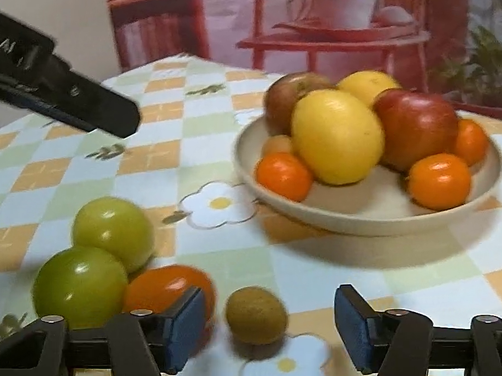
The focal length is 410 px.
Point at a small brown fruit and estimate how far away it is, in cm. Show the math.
Pixel: (257, 316)
Edges: (224, 315), (288, 315)
Span in pixels = 288 - 224 = 64 px
Real span ~ 2.6 cm
Distance from the camera = focal length * real span / span in pixels = 410 * 2.6 / 64 = 16.7 cm
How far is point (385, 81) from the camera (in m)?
0.307
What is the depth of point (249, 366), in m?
0.170
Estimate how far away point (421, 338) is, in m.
0.086
